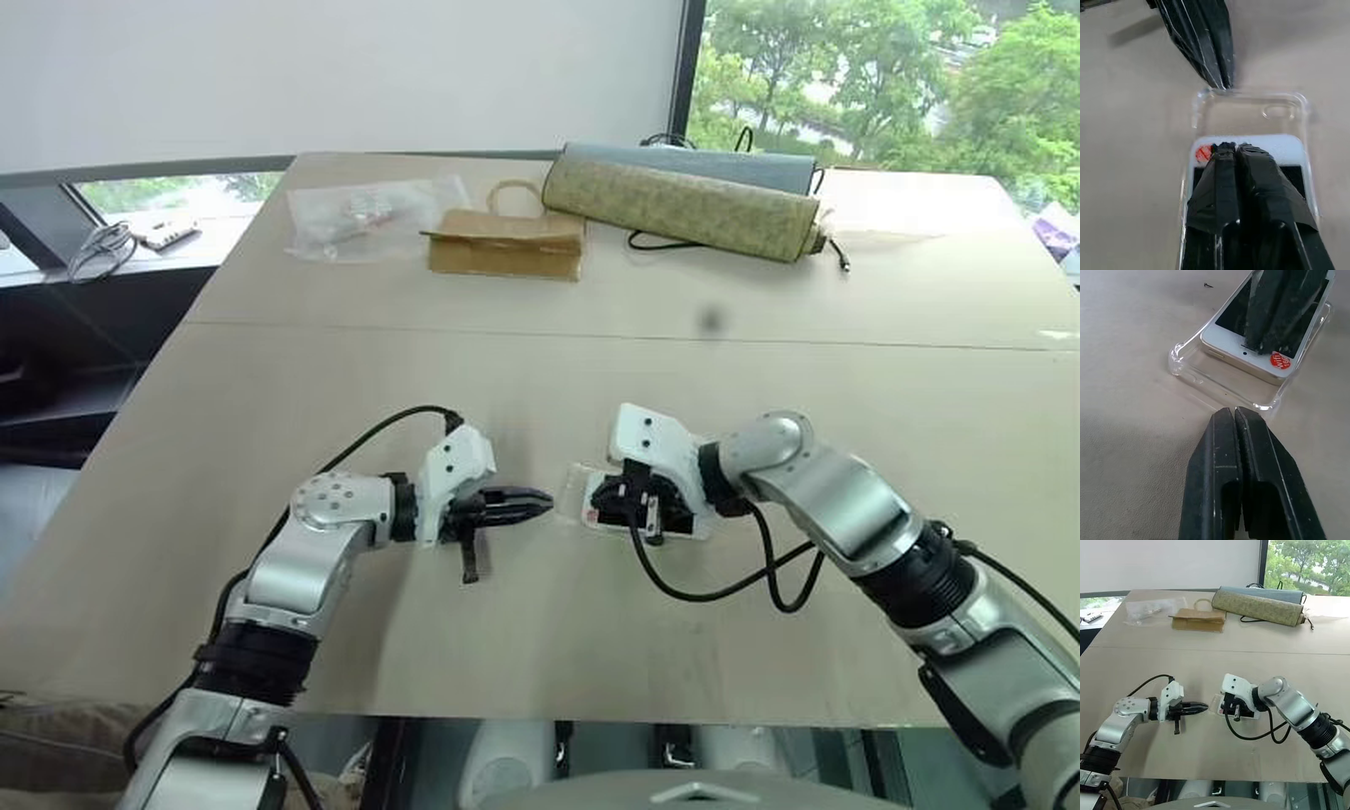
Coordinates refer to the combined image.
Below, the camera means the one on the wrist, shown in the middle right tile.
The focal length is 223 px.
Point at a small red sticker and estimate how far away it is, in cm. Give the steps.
Position in the image: (1281, 360)
Opposite edges: (1270, 356), (1288, 367)
Span in pixels = sqrt((1288 - 1270)^2 + (367 - 356)^2) = 21 px
Actual span ≈ 1.1 cm
Depth = focal length * actual span / span in pixels = 223 * 1.1 / 21 = 11.7 cm
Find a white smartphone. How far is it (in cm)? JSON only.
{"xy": [1229, 346], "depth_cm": 11.7}
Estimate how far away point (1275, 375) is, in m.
0.11
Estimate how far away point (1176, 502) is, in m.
0.09
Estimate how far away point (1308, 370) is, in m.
0.13
